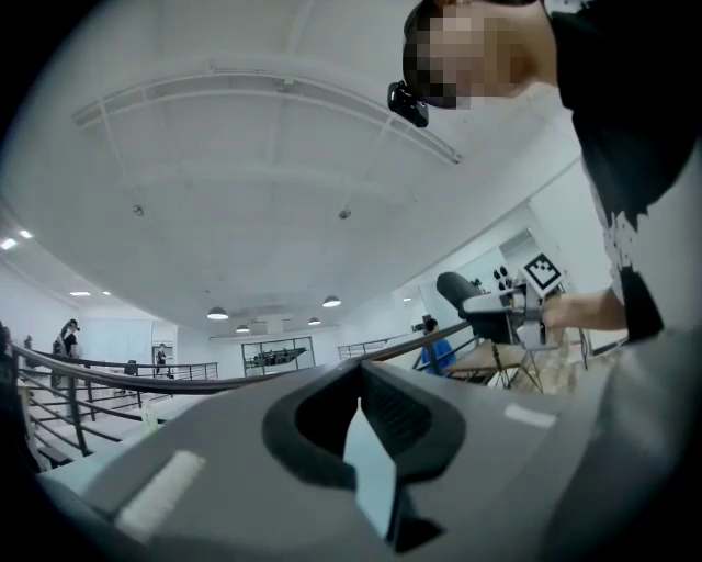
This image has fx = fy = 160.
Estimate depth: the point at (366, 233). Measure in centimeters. Along the camera's viewing axis, the point at (366, 233) is 433.4 cm out.
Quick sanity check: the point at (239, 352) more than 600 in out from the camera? no
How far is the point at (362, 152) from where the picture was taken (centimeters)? Measured from the camera, the point at (362, 152) is 223.0 cm away.
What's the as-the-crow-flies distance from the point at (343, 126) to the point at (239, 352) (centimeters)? Straight-line distance, the point at (343, 126) to the point at (239, 352): 895.9 cm.
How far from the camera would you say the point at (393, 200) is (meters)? The depth of the point at (393, 200) is 3.201 m.
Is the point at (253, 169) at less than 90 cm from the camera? no
